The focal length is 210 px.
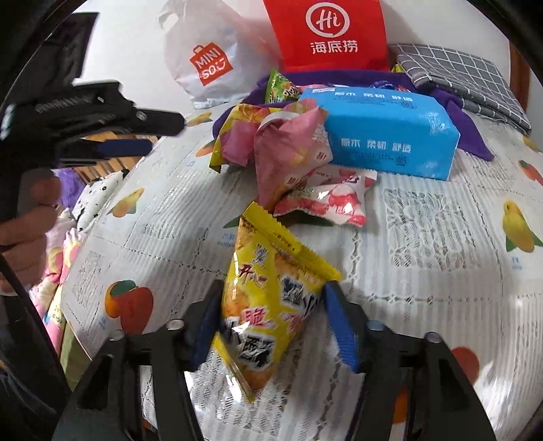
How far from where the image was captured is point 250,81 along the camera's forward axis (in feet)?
1.235

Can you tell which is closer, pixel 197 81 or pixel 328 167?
pixel 328 167

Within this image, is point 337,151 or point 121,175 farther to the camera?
point 121,175

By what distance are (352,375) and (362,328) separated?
43 mm

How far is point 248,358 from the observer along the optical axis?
81mm

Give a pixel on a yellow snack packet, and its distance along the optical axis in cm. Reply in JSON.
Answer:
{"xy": [267, 305], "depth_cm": 9.0}

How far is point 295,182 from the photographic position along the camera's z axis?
14.7 cm

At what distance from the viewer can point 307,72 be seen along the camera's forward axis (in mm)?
337

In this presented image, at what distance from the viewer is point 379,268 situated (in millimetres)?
120

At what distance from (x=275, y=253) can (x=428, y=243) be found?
10.9cm

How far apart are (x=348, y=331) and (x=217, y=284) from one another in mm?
69

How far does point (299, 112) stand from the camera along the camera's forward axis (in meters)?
0.137

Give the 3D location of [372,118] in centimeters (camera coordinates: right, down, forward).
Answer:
(7.8, -9.0, 13.7)

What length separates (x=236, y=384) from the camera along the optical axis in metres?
0.099

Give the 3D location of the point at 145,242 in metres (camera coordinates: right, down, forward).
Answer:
(-0.139, 0.013, 0.191)

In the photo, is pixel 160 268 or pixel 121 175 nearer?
pixel 160 268

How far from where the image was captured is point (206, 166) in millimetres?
250

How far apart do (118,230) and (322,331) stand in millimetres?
268
